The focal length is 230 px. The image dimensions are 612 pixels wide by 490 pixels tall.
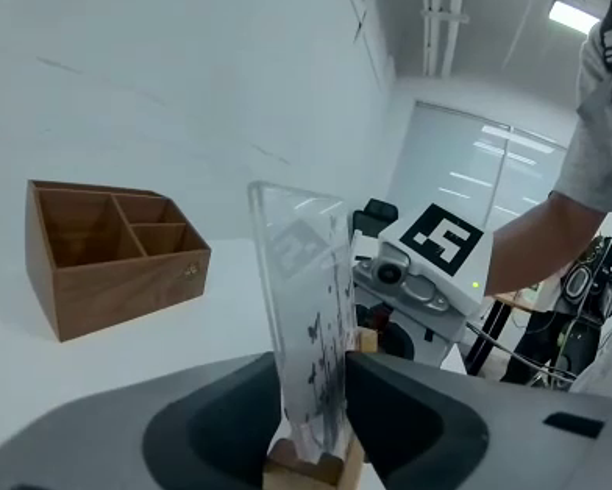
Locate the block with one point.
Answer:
[314,489]

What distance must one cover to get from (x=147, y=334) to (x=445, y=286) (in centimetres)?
26.6

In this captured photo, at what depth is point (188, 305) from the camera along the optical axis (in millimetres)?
275

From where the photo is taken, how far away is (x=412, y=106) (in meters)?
2.015

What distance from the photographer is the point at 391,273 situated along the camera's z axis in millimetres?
166

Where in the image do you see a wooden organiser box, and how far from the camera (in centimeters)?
(116, 252), 22.8 centimeters

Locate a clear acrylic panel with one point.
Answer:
[303,301]

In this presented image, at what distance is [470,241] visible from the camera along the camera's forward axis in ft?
0.518

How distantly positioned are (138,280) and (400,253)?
0.240 meters

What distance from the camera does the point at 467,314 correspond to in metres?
0.145

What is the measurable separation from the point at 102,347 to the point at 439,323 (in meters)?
0.276

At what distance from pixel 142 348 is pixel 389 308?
8.62 inches

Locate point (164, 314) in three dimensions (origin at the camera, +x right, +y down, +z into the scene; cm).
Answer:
(-16.0, 7.9, 24.0)

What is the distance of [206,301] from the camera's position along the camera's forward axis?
29.8cm

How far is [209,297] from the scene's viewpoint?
0.311 m

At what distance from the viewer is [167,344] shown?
0.204 m

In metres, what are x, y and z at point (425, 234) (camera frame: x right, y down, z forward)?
(0.091, -0.008, 0.168)
